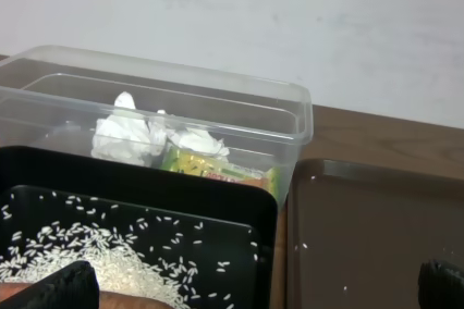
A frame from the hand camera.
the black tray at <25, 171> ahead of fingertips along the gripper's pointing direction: 0.225 meters
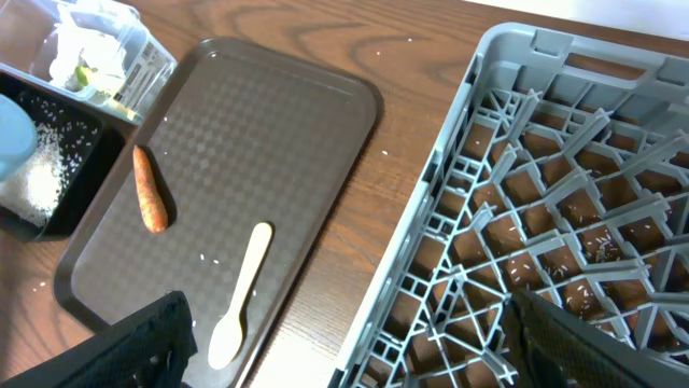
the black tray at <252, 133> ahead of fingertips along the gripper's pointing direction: 0.366 meters
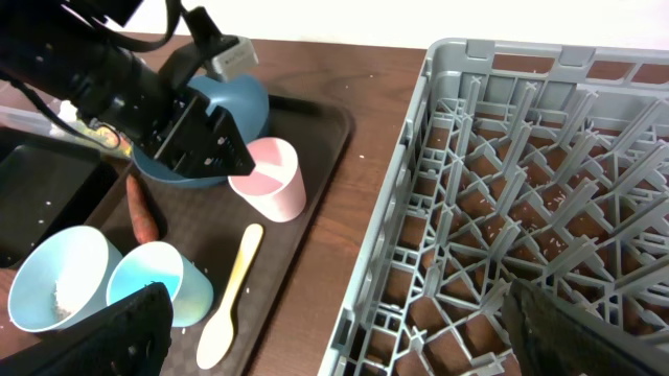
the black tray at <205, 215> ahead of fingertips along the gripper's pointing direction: 0.312 meters
